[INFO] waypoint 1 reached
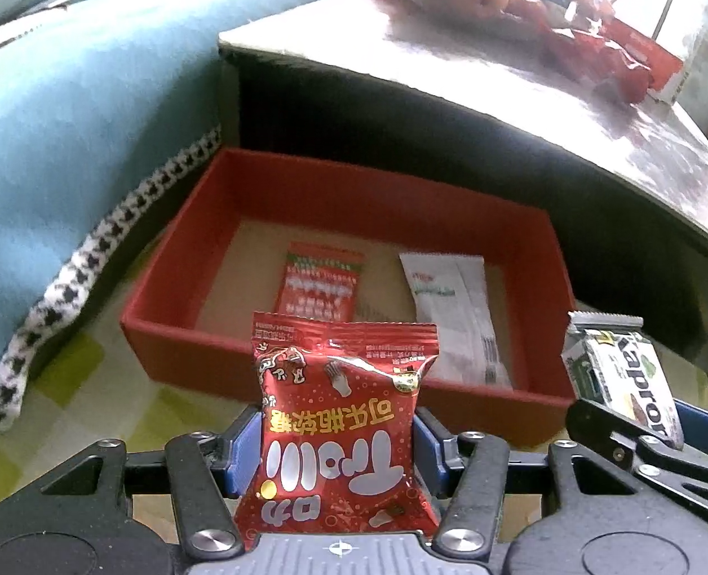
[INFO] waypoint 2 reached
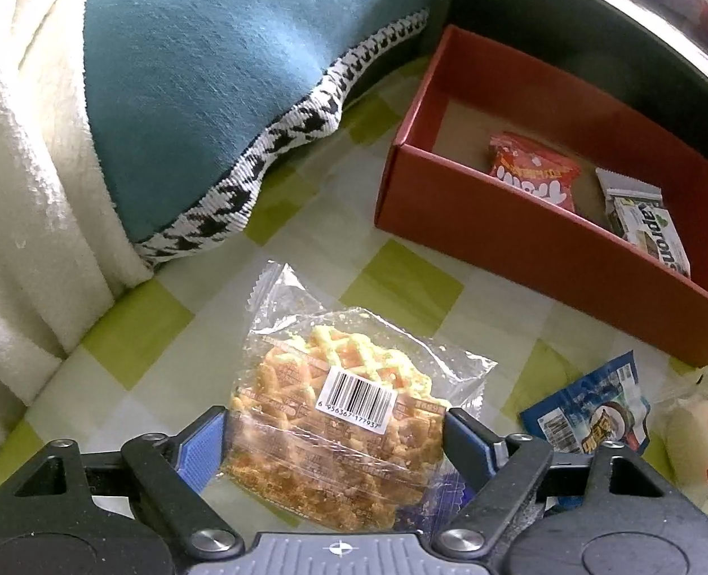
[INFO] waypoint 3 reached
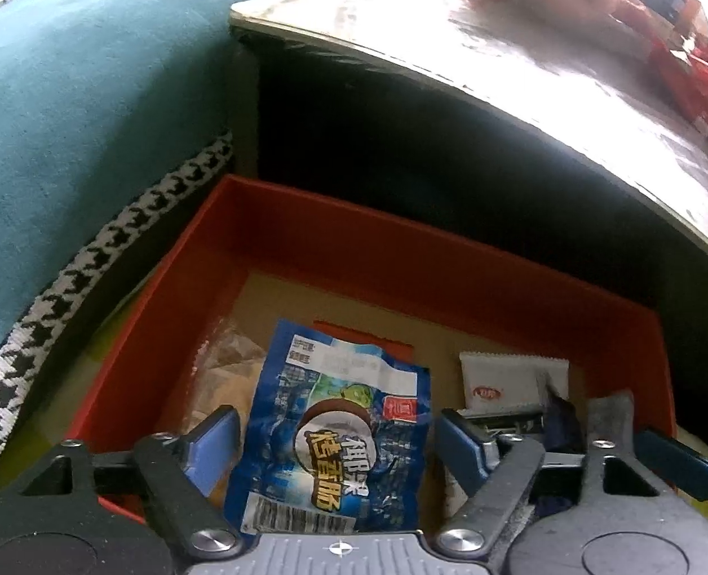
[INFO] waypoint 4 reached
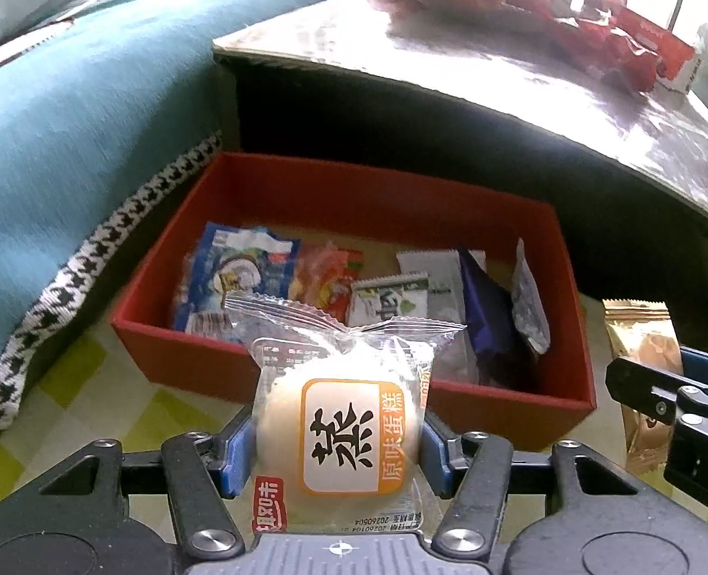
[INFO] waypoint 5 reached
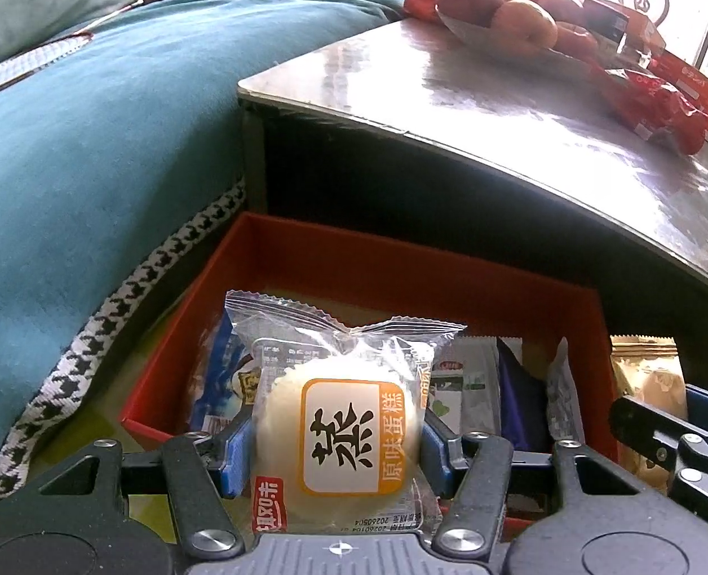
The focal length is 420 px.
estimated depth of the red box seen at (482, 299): 12.1 inches.
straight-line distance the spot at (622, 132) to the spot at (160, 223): 17.1 inches.
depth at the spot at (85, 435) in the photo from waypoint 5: 9.3 inches.
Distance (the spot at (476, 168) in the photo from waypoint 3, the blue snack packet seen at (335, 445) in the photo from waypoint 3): 6.2 inches.
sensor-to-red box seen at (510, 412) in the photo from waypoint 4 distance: 8.3 inches.
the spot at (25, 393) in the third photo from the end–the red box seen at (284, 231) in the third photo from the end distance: 6.5 inches.
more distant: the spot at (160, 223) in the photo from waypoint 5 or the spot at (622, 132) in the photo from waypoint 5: The spot at (622, 132) in the photo from waypoint 5.
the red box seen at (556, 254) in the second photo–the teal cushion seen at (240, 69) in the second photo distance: 7.3 inches.
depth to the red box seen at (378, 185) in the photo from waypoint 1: 13.0 inches.
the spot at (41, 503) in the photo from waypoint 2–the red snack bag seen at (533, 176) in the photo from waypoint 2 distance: 11.7 inches.
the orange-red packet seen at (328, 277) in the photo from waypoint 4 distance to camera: 11.2 inches.
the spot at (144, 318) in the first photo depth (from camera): 8.9 inches.
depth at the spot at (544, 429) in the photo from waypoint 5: 9.1 inches.
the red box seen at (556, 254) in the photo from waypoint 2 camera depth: 8.5 inches.
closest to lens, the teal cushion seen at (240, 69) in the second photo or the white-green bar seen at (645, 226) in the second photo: The teal cushion.
